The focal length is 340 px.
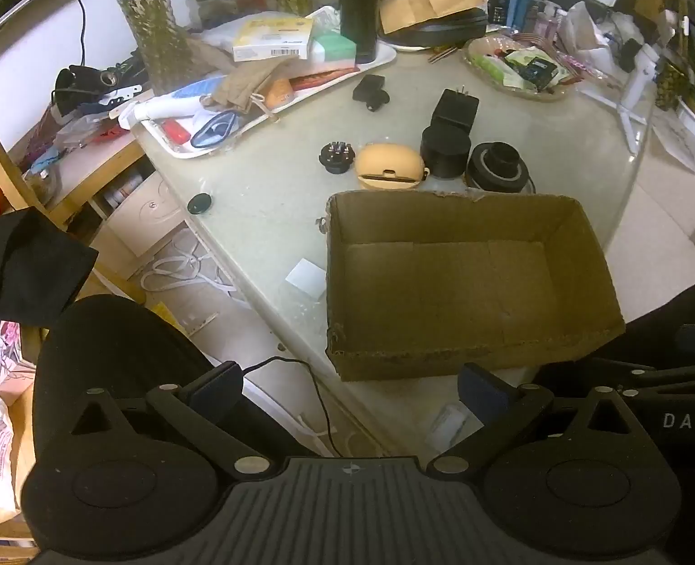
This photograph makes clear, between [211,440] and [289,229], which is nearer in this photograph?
[211,440]

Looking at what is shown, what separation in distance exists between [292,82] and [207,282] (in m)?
0.56

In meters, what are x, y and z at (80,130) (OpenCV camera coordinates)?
(-0.559, -0.322, 0.485)

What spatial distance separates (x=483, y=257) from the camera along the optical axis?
31.2 centimetres

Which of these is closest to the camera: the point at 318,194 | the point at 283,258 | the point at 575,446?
the point at 575,446

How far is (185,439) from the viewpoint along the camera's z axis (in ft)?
0.21

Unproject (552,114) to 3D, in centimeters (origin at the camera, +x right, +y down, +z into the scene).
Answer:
(35.2, -29.1, 44.9)

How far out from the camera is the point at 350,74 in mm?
457

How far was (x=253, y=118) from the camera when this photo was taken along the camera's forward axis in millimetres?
401

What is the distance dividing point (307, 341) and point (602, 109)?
71.9 cm

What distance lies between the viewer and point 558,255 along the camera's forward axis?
0.950 ft

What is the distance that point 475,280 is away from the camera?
0.30m

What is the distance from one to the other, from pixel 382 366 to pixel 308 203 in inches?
8.21

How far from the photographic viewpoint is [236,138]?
0.40m

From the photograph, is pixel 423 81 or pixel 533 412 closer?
pixel 533 412

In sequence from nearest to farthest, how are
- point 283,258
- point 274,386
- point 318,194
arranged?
point 283,258
point 318,194
point 274,386

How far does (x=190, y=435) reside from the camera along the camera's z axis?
0.07 m

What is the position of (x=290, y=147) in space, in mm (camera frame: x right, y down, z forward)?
(-74, -174, 405)

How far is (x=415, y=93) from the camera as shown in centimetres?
46.2

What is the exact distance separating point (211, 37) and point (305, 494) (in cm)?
63.9

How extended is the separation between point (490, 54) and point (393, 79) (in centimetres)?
26.1

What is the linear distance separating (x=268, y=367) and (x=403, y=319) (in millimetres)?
593

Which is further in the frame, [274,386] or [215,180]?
[274,386]
